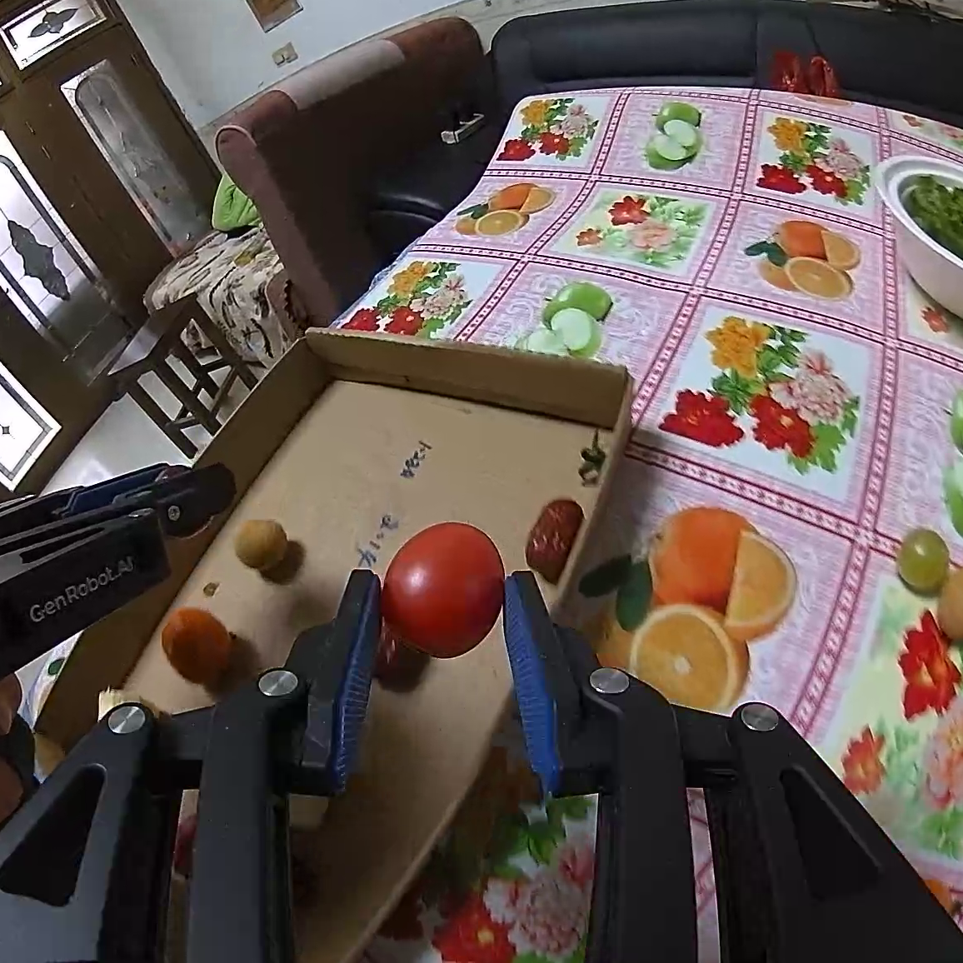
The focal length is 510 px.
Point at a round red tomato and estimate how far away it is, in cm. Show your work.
Pixel: (442, 601)
Opposite edges: (413, 648), (477, 528)
Size in pixels = √((477 - 413)² + (648 - 528)²) = 136 px
True size ≈ 3.4 cm
Depth = focal length × true size / size in pixels = 510 × 3.4 / 136 = 12.8 cm
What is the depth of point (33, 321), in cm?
209.8
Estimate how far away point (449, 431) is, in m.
0.263
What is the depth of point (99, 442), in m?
2.379
